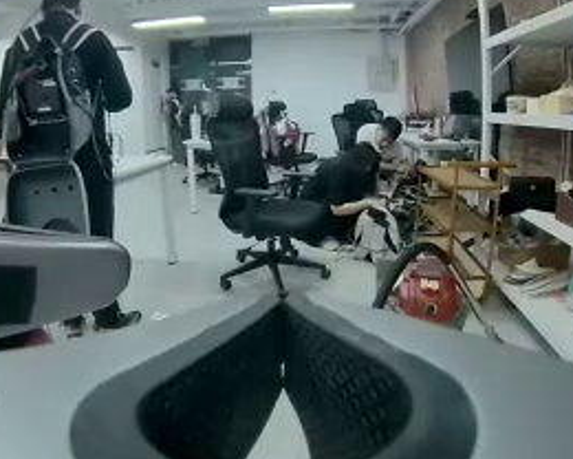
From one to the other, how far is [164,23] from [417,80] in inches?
153.27

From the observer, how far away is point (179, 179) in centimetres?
451.6

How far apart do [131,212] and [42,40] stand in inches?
101.40

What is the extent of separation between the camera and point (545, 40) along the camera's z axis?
1247mm

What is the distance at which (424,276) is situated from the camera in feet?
3.955

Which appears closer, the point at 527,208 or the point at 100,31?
the point at 100,31

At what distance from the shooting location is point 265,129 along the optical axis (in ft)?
12.949

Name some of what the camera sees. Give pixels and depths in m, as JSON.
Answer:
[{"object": "vacuum cleaner", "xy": [426, 292], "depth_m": 1.143}]

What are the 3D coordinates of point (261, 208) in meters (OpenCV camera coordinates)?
(-0.147, -0.117, 1.945)

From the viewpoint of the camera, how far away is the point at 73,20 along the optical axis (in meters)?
1.007

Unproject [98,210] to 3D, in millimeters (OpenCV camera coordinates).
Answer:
(-769, -47, 1276)

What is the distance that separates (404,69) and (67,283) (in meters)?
5.336

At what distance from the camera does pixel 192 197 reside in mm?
3288

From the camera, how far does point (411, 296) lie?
1.158 metres

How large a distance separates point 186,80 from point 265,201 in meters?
3.767

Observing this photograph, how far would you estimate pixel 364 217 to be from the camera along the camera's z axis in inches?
86.35

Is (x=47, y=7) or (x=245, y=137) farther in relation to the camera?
(x=245, y=137)
